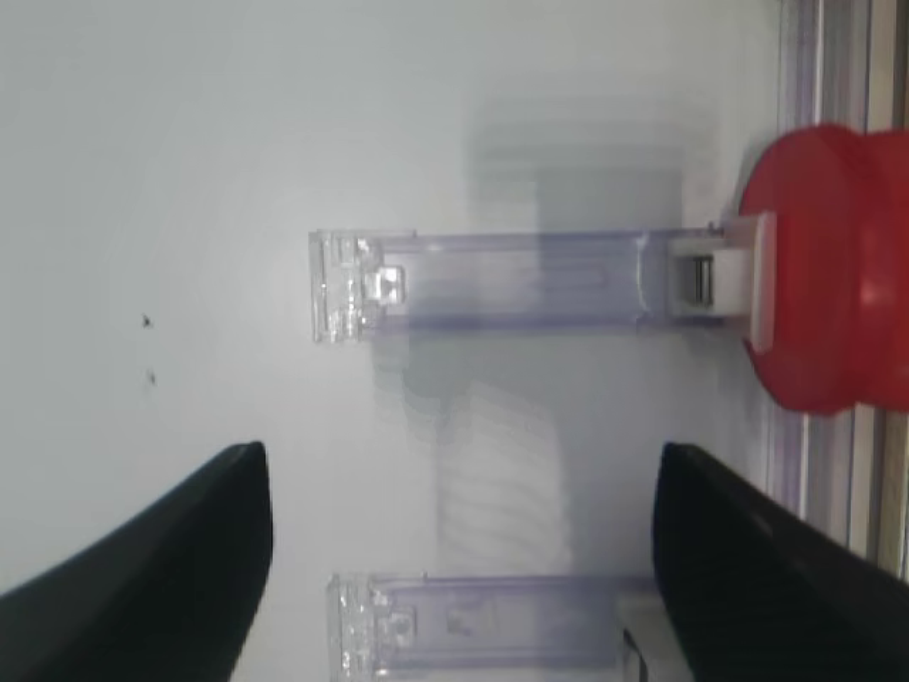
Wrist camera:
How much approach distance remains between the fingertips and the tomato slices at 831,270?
Looks like 2.7 inches.

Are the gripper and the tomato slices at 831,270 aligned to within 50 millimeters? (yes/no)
no

